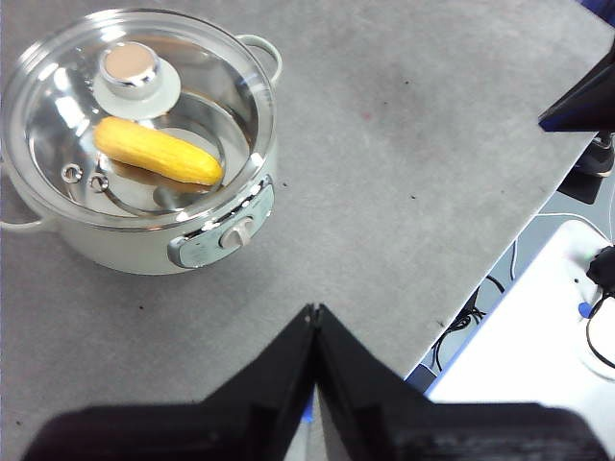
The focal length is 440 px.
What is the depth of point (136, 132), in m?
0.43
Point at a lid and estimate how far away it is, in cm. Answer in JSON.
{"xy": [140, 82], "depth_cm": 34.5}
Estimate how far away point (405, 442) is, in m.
0.05
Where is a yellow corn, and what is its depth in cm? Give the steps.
Position in the image: (157, 150)
Endpoints: (152, 171), (165, 132)
Apparent size = sqrt((165 - 152)^2 + (171 - 132)^2) = 41 px
Physical size ≈ 4.2 cm
Depth = focal length * physical size / apparent size = 440 * 4.2 / 41 = 45.1 cm
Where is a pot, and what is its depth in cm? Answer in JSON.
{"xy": [135, 245], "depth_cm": 38.1}
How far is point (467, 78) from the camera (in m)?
0.66
